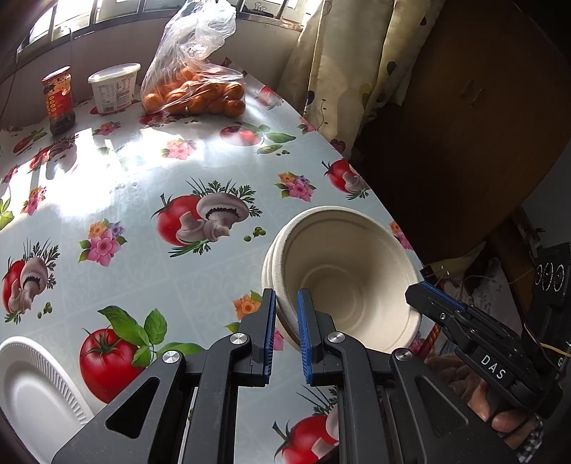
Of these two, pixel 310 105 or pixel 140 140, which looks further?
pixel 310 105

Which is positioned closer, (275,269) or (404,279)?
(275,269)

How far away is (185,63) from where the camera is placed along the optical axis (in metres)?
0.273

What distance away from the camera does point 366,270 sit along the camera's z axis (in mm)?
195

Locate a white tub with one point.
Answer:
[114, 87]

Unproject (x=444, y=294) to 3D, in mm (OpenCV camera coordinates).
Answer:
(134, 46, 144)

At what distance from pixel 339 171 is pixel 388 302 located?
23.1 centimetres

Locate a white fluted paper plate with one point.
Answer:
(32, 386)

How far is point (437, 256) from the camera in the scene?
0.790m

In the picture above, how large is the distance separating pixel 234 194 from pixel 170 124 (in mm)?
205

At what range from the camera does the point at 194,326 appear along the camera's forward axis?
16.1 centimetres

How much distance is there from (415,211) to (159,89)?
0.973 m

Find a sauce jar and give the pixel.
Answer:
(59, 100)

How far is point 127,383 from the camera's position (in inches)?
4.40

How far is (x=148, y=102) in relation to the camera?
0.903ft

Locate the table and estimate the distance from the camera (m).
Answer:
(143, 178), 0.223 m

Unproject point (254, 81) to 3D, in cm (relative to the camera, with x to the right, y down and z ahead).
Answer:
(-7.0, -37.0, 41.2)

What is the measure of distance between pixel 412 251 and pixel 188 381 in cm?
32.3

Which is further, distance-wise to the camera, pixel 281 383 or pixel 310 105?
pixel 310 105

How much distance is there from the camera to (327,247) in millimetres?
190

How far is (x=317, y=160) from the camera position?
0.345 m
